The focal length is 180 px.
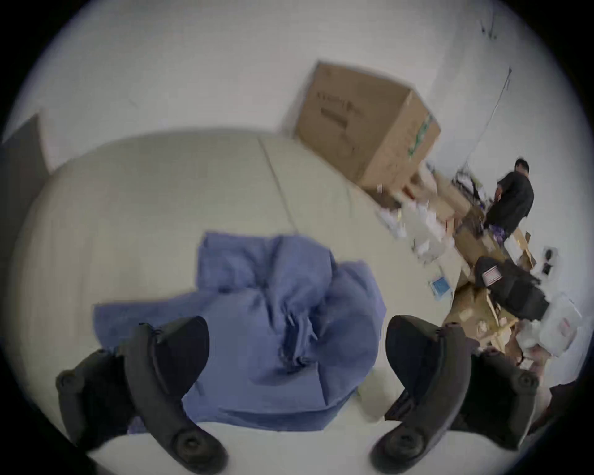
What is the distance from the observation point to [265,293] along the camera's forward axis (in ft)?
0.884

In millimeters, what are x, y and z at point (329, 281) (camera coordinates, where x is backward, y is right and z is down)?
(-308, 59, 78)

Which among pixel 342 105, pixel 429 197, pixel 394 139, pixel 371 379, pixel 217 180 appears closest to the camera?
pixel 371 379

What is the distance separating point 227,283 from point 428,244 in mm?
729

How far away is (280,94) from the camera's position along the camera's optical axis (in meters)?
0.757

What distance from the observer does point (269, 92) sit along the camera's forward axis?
722mm

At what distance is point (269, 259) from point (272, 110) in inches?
36.13

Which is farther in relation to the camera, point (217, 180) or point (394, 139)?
point (394, 139)

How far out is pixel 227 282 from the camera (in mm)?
273

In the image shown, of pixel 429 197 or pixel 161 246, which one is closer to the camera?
pixel 161 246

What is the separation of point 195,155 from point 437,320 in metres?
0.930

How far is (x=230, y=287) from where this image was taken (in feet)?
0.882

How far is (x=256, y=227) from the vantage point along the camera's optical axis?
0.376m

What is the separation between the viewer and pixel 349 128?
68.2 centimetres

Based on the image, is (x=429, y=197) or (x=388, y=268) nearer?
(x=388, y=268)

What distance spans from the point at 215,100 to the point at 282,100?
378 millimetres

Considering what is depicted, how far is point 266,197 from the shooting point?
1.488 feet

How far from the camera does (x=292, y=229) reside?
16.14 inches

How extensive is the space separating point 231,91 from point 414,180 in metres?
1.254

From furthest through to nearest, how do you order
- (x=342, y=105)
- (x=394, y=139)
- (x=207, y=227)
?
1. (x=342, y=105)
2. (x=394, y=139)
3. (x=207, y=227)

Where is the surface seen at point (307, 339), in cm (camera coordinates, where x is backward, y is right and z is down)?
(-24.4, 1.6, 15.7)

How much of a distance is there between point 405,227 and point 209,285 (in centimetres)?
67.0

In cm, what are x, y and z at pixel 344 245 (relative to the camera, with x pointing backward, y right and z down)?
(-43.4, 11.8, 1.8)
